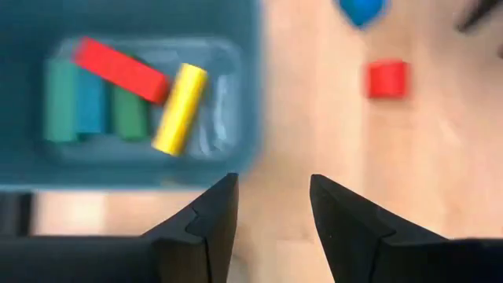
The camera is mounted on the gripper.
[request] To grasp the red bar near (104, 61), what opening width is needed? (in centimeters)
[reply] About 2.5 cm.
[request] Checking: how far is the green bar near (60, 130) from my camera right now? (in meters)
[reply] Somewhere near 0.221 m.
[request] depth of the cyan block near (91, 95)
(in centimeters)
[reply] Approximately 22.0 cm.
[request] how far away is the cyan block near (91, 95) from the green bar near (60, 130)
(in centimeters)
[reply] Approximately 4.2 cm.
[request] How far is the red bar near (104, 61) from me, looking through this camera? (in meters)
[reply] About 0.207 m.
